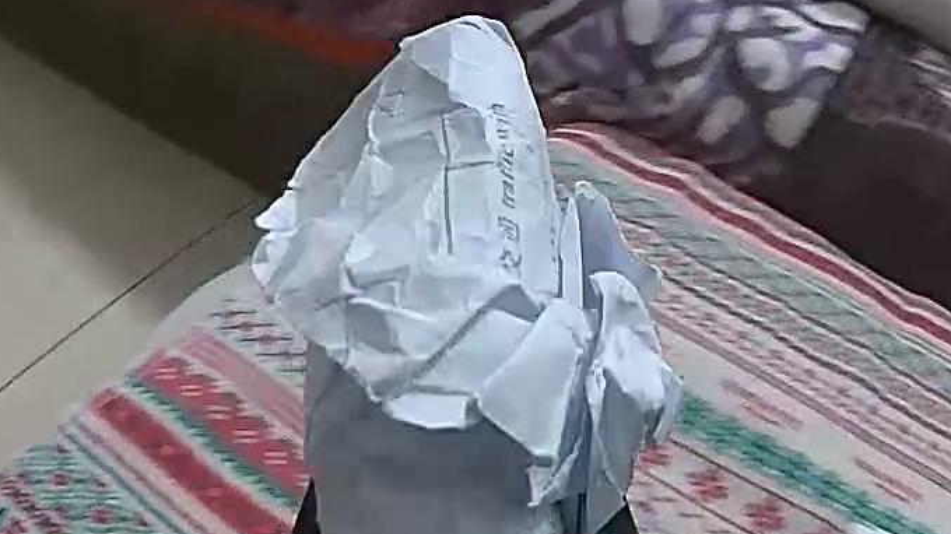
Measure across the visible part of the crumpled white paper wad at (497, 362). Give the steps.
Physical size: about 4.3 cm
Edge pixels: (304, 402), (656, 331)
Size in pixels = sqrt((656 - 304)^2 + (402 - 331)^2) = 359 px
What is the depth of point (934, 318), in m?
0.458
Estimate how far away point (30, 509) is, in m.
0.274
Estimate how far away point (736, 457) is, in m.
0.354
